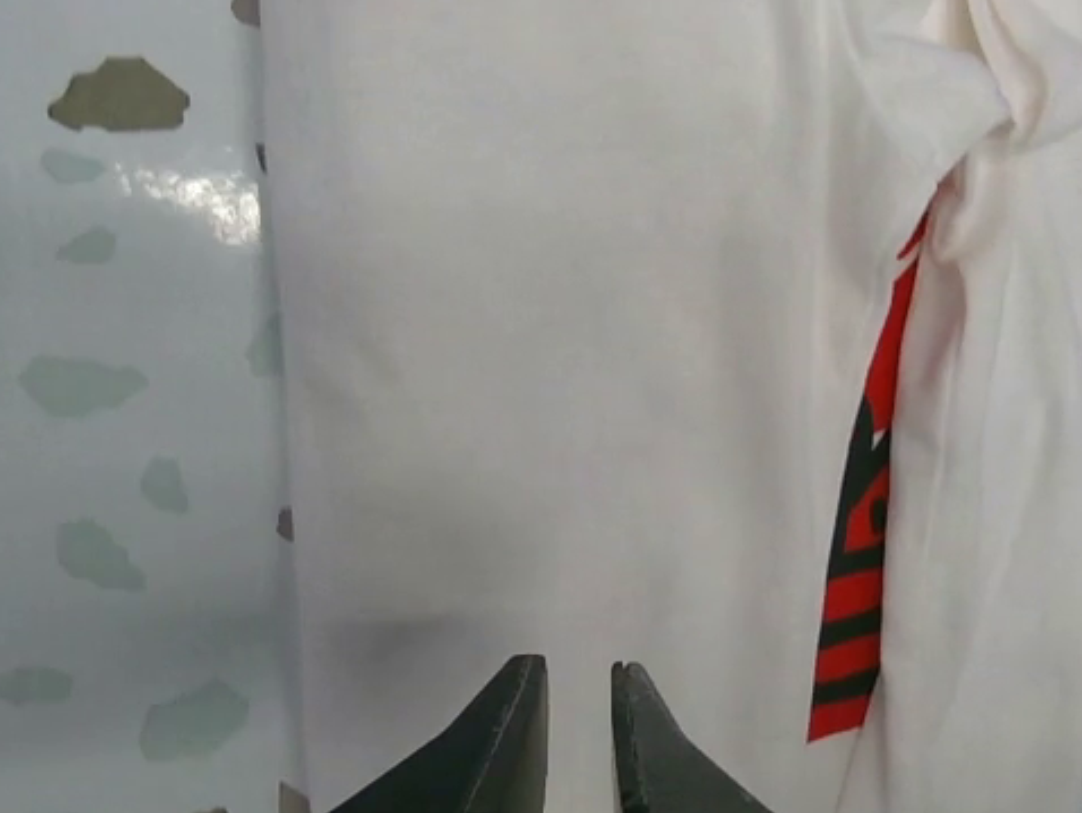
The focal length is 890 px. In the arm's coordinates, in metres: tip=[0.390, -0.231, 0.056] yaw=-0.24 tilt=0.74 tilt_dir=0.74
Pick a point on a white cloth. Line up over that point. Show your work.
White cloth: pixel (594, 223)
Where the gripper would land: (489, 601)
Offset right in the picture ≈ 0.022 m
Offset up in the picture ≈ 0.077 m
Picture right, in the arm's axes = (cos(yaw), sin(yaw)) = (cos(-0.24), sin(-0.24)) = (0.971, -0.238)
Picture up, in the arm's axes = (-sin(yaw), cos(yaw)) = (0.238, 0.971)
Move = offset right · picture right + offset up · picture up = 0.022 · (0.971, -0.238) + 0.077 · (0.238, 0.971) = (0.040, 0.070) m
Target = tip + move = (0.390, -0.231) + (0.040, 0.070) = (0.430, -0.161) m
Distance to move = √(0.040² + 0.070²) = 0.081 m
Lined up before the move (within 0.02 m)? 0.081 ≥ 0.02, so no
